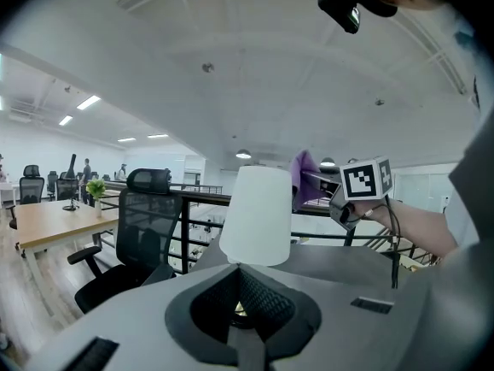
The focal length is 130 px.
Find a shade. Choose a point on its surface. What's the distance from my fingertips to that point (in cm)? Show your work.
Where the fingertips would meet: pixel (249, 258), depth ≈ 11.0 cm
Shade: pixel (257, 214), depth ≈ 21.9 cm
Forward = object depth - fingertip depth = 21.9 - 11.0 = 10.9 cm
Right of the fingertips ≈ 2.1 cm
Down from the fingertips ≈ -2.7 cm
Total distance = sqrt(forward^2 + right^2 + down^2) = sqrt(10.9^2 + 2.1^2 + (-2.7)^2) = 11.4 cm
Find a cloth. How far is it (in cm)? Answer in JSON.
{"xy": [305, 161], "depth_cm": 30.3}
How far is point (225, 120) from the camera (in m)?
3.839
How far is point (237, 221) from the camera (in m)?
0.230
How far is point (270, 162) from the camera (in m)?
6.551
